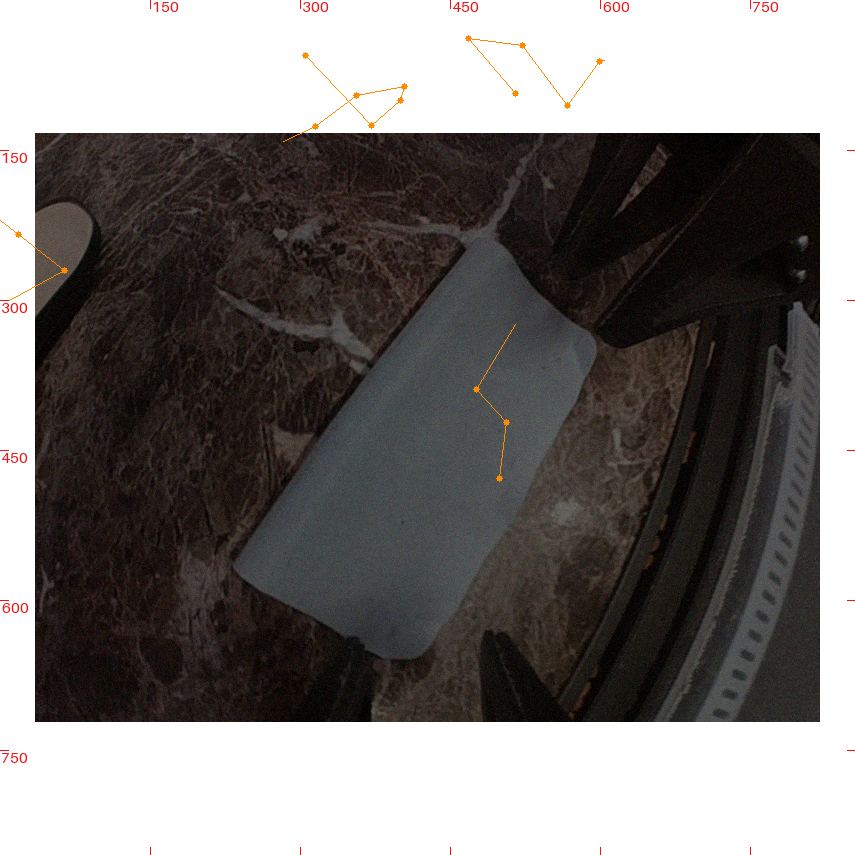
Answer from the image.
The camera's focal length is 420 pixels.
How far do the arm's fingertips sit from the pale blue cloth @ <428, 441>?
The pale blue cloth @ <428, 441> is 2.6 inches away.
